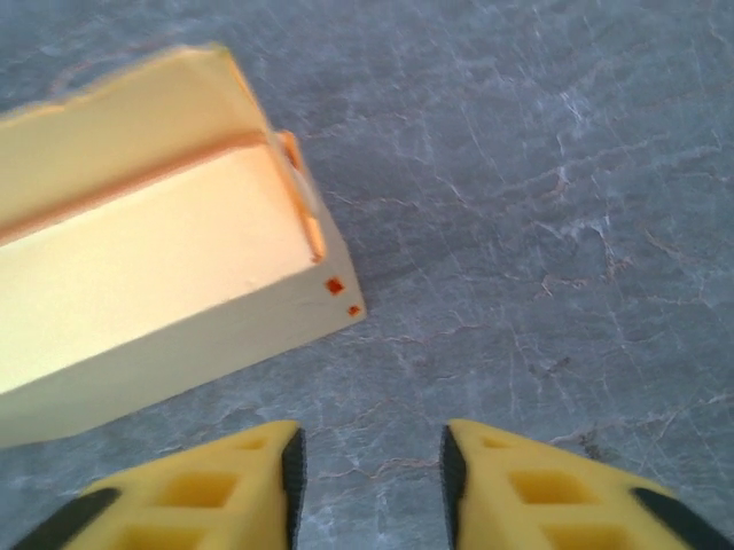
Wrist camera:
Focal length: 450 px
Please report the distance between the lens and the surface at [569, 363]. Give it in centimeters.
It's roughly 20.0 cm from the lens.
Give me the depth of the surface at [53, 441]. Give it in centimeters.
About 21.2 cm from the camera.
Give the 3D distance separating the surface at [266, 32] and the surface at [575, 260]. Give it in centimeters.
~21.7 cm
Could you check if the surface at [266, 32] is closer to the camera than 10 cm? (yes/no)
No
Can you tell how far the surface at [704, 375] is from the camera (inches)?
It's roughly 7.6 in from the lens.
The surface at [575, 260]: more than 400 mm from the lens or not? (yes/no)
No
